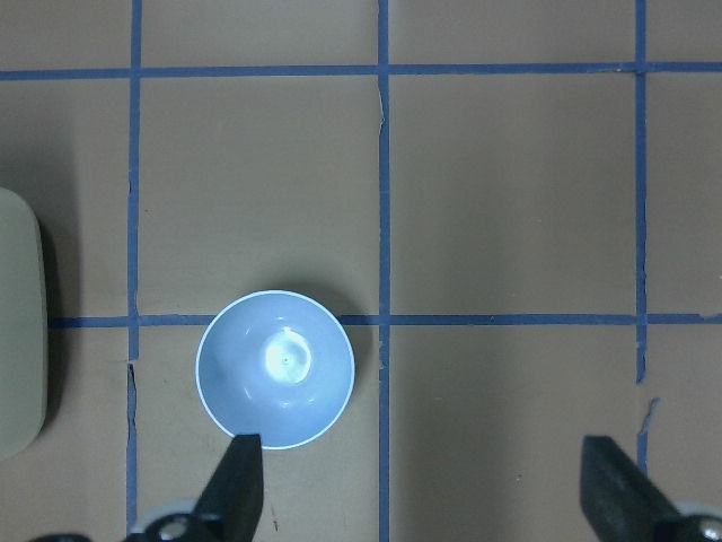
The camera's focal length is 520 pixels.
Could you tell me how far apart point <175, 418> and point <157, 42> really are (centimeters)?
36.7
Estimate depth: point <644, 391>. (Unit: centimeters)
48.8
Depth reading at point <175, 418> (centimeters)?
50.9
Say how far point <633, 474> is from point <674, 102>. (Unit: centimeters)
48.2
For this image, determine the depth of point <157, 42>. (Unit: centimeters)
51.0
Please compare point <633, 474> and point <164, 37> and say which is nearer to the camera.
point <633, 474>
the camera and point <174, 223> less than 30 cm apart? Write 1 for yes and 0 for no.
0
